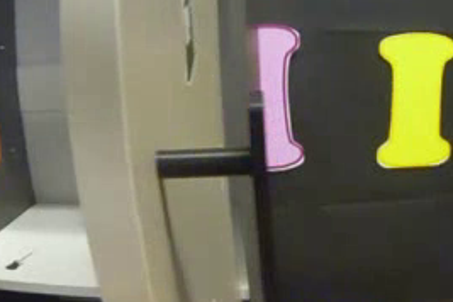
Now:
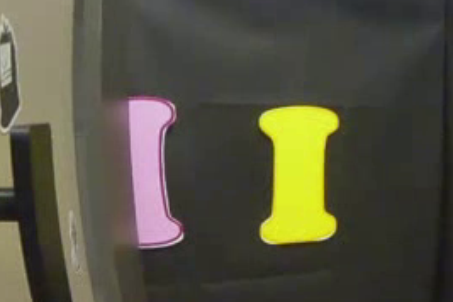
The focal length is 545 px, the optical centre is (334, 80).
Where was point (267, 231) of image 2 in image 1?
[383, 155]
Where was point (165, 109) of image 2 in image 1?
[290, 36]
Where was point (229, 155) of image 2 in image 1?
[350, 80]
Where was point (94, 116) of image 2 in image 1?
[239, 52]
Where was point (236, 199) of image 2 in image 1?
[355, 123]
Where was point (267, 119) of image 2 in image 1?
[387, 45]
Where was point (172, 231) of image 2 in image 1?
[293, 155]
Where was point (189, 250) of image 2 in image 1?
[308, 173]
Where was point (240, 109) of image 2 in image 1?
[360, 35]
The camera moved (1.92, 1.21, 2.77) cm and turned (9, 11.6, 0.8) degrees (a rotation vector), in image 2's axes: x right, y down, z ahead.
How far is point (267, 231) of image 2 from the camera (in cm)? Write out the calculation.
Match in image 1: (383, 155)
Lens distortion: too large to triangulate
Depth ≈ 101.7 cm
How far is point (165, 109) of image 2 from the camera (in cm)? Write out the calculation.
Match in image 1: (290, 36)
Lens distortion: too large to triangulate
Depth ≈ 96.1 cm
